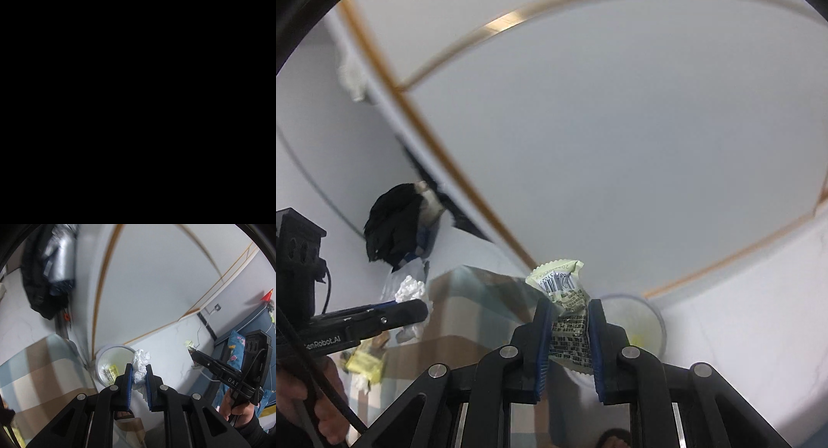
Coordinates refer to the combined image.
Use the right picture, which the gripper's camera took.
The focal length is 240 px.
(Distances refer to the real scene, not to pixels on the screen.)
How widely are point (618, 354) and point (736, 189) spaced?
38.2 cm

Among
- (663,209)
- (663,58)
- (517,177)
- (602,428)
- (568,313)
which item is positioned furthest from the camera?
(602,428)

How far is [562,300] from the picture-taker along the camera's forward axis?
11.5 centimetres

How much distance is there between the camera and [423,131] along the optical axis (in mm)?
218

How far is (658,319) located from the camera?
0.39m

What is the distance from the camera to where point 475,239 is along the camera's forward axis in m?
1.22

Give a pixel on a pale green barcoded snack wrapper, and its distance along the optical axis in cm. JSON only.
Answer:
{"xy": [564, 290], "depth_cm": 11.9}

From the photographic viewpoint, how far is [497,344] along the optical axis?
34.5 centimetres

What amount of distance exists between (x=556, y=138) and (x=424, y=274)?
1271mm

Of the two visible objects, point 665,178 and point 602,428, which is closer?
point 665,178

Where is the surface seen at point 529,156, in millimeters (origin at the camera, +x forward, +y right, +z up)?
(255, -26, 75)

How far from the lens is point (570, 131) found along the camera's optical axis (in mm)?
240

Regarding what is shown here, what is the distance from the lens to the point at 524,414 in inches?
12.17

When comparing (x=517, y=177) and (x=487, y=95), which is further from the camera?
(x=517, y=177)

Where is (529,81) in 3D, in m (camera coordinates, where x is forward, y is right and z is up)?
(0.201, -0.024, 0.140)

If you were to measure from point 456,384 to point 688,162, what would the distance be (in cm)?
33.1

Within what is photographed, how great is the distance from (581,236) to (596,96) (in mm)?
196

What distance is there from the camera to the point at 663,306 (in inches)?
20.71
